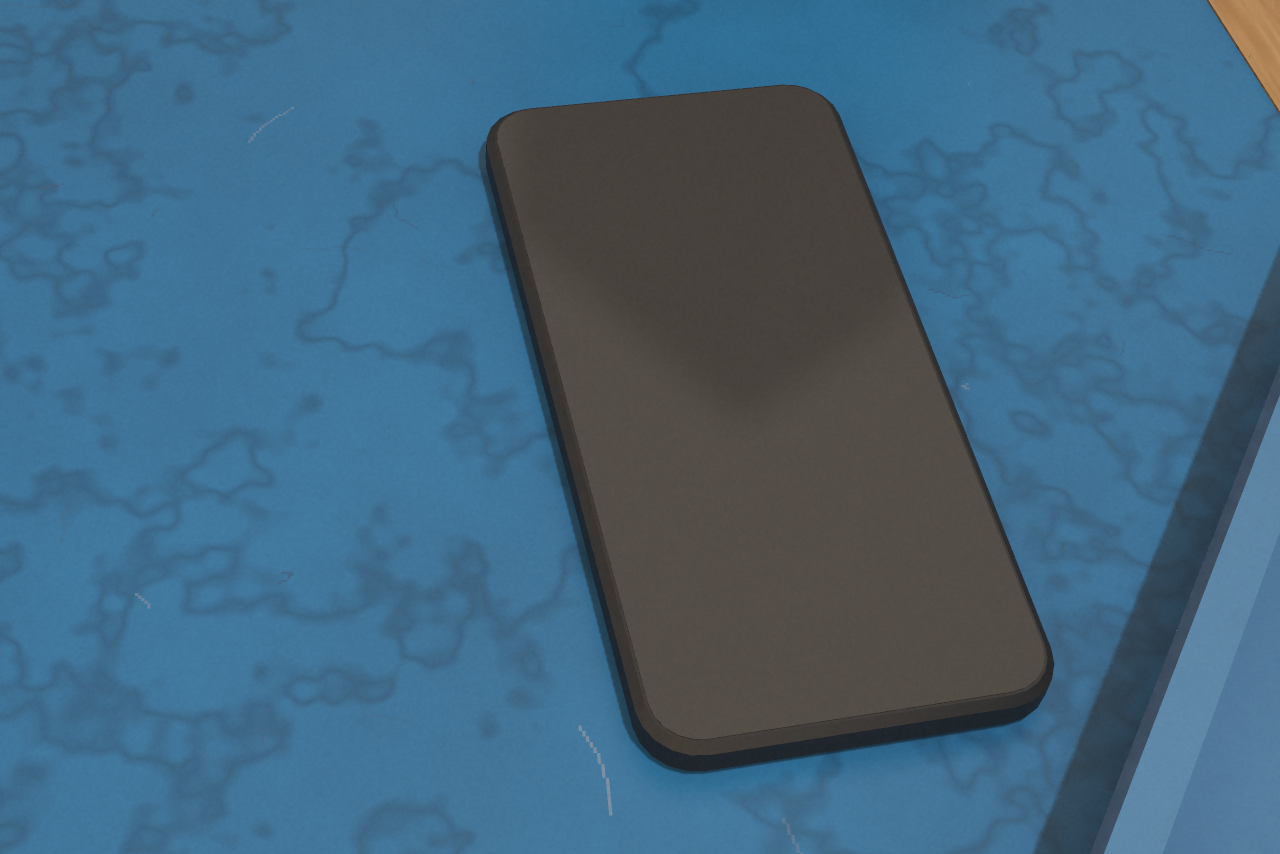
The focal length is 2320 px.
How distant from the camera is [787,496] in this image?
1.317ft

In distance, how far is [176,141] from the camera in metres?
0.453

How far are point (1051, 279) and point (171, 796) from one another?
0.197 metres

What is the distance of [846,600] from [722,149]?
10.7 centimetres

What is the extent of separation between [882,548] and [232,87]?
0.166 m

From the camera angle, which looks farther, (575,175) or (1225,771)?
(575,175)

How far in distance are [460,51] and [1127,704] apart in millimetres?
192

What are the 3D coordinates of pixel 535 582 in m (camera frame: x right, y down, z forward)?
(-0.018, 0.027, 0.395)

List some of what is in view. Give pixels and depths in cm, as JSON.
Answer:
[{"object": "phone", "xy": [757, 432], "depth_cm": 41.0}]

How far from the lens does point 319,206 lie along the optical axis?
44.5 cm

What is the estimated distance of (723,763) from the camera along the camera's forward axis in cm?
37.3

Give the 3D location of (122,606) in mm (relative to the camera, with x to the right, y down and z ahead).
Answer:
(-86, 30, 385)

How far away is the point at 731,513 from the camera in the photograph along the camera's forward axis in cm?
39.8

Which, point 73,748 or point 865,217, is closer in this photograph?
point 73,748

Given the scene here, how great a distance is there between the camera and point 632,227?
1.437 feet

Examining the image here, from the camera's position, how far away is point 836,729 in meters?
0.374

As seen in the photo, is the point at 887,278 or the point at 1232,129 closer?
the point at 887,278

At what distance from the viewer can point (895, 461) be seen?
0.408 metres
